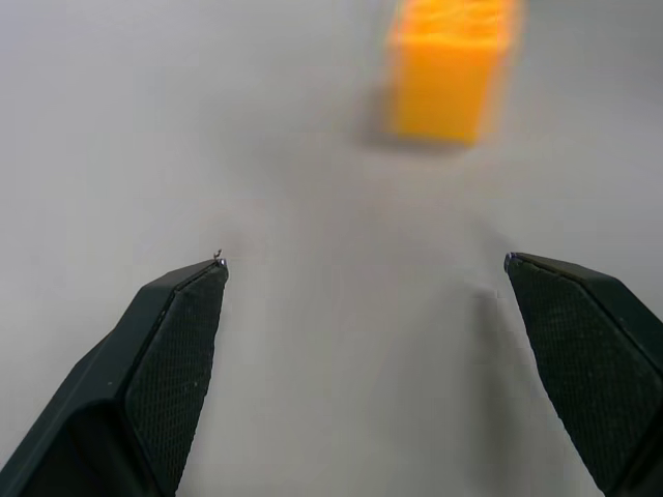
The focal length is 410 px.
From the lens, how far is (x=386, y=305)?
0.364 feet

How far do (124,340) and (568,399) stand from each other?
0.256ft

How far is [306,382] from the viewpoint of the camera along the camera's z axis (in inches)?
3.98

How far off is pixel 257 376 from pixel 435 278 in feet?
0.178

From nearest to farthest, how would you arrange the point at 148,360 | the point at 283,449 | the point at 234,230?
the point at 148,360 < the point at 283,449 < the point at 234,230

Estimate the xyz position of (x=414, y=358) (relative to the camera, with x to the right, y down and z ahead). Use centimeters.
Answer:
(2.1, 2.8, 10.3)

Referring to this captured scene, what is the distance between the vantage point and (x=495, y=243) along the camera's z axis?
116 mm

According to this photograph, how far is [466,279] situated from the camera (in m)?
0.112

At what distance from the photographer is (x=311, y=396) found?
9.9 centimetres

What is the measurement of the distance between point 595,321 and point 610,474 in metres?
0.024

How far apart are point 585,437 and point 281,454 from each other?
6.1 centimetres

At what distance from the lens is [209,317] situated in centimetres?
8.8

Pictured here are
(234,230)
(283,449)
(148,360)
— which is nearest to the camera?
(148,360)

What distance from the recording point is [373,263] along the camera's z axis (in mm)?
118

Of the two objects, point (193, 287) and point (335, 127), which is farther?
point (335, 127)

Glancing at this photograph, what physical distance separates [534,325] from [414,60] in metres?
0.081

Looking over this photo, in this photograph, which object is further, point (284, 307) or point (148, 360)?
point (284, 307)

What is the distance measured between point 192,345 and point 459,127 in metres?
0.105

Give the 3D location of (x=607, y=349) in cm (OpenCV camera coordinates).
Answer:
(4.4, 1.6, 6.5)

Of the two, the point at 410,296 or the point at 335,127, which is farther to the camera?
the point at 335,127

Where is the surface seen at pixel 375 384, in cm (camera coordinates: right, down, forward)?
(1.1, 3.3, 10.1)

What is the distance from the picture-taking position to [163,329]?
0.066 metres

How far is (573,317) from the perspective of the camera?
0.074 meters
